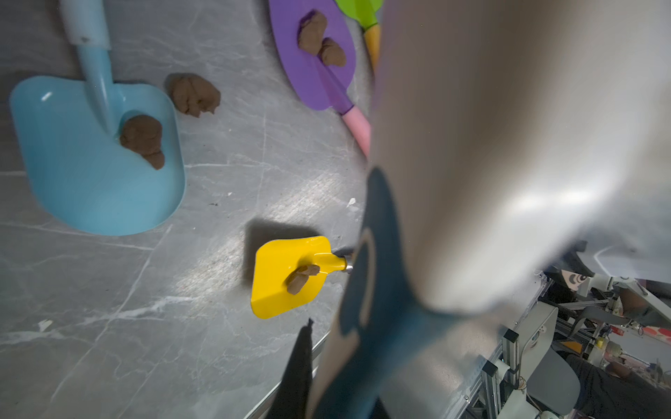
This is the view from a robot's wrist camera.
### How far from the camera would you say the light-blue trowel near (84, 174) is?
5.5 in.

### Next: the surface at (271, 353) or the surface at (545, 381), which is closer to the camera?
The surface at (271, 353).

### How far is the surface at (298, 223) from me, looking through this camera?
9.1 in.

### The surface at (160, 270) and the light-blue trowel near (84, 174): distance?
3.0 in.

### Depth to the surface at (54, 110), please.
5.1 in.

